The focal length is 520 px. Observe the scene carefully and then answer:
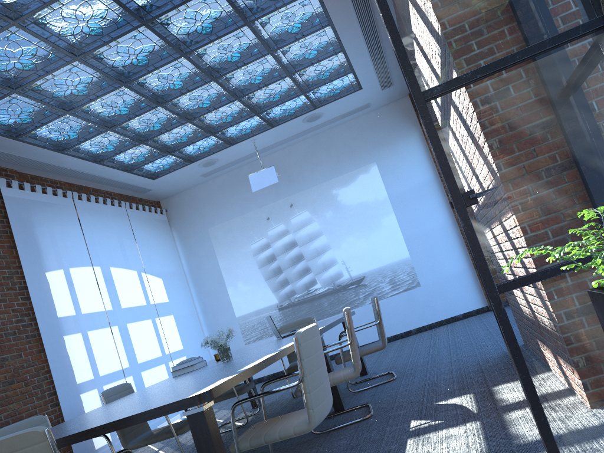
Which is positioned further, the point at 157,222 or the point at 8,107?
the point at 157,222

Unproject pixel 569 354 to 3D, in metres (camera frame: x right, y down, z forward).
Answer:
(1.02, 0.41, 1.98)

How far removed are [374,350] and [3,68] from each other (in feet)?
15.0

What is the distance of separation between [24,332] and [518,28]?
605 centimetres

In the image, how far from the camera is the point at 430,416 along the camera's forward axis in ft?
12.5

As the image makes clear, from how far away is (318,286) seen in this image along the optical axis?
958cm

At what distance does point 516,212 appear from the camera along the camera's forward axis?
205cm

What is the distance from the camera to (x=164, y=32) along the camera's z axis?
5108 mm

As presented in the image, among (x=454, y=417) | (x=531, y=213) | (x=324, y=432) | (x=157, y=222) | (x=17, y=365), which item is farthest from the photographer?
(x=157, y=222)

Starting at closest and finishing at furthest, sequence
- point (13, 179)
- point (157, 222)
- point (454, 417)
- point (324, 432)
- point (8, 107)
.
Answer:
point (454, 417) → point (324, 432) → point (8, 107) → point (13, 179) → point (157, 222)

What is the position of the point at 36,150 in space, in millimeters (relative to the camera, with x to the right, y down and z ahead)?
(-3343, -1223, 6575)

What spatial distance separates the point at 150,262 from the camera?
361 inches

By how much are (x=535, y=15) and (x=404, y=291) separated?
291 inches

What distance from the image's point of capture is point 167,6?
4747 mm

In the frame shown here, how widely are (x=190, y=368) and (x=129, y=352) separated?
287 centimetres

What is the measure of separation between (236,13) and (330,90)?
2906mm

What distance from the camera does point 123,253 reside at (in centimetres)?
847

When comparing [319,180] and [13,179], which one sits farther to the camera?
[319,180]

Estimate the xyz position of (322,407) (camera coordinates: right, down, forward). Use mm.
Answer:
(123, 967, 3160)

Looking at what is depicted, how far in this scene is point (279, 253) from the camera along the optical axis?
9787mm

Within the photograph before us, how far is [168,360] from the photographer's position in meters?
8.62

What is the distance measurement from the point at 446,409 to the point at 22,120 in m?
5.29

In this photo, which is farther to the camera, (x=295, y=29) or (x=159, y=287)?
(x=159, y=287)
